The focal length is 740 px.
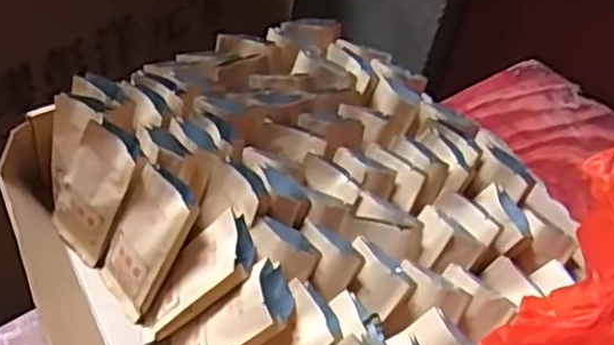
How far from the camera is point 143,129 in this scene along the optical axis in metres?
0.514

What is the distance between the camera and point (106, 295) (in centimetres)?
53.7

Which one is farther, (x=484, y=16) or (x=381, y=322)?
(x=484, y=16)

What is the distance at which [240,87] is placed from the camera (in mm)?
571

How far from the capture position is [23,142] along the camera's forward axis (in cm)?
54.6

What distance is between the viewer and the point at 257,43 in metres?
0.593

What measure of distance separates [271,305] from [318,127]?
13.9cm

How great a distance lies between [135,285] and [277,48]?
0.219 metres

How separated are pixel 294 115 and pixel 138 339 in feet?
0.648

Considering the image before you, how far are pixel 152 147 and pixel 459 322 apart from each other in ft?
0.759

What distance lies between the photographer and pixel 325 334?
17.45 inches

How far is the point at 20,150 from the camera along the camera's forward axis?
0.548 m

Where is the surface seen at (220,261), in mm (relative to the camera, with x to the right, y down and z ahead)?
(-56, 57, 474)

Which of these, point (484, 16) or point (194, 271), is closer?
point (194, 271)

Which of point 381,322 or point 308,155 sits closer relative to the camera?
point 381,322

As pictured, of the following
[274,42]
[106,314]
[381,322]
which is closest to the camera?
[381,322]

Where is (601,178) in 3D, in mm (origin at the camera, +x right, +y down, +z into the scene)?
(142, 3, 376)

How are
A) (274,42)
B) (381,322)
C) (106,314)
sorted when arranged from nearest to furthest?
(381,322)
(106,314)
(274,42)

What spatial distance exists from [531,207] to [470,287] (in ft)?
0.277

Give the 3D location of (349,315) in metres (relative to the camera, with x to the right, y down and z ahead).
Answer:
(0.026, 0.089, 0.464)

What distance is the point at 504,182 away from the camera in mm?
532

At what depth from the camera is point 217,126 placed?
0.537 metres

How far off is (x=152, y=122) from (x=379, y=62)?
19.2 centimetres
